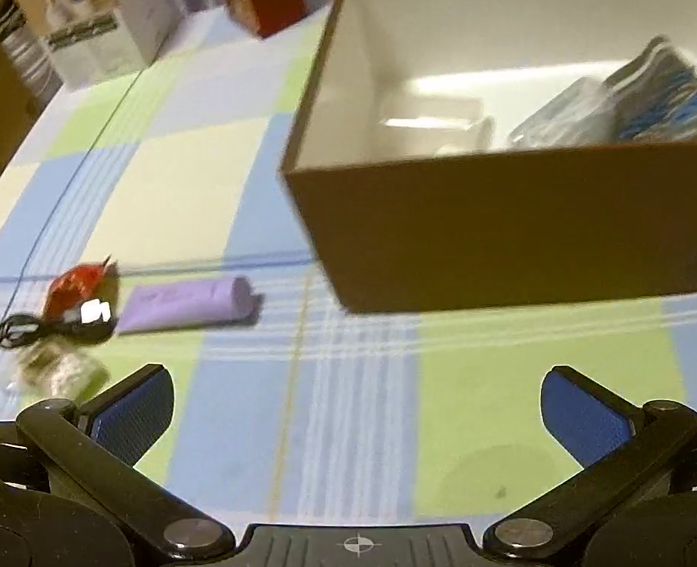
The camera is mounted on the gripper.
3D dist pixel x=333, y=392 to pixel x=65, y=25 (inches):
22.3
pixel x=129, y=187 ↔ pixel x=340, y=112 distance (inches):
9.6
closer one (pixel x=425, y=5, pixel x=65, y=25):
pixel x=425, y=5
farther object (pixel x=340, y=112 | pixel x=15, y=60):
pixel x=15, y=60
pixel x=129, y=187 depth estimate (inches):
19.6
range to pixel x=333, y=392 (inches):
12.7
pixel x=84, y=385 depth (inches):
14.0
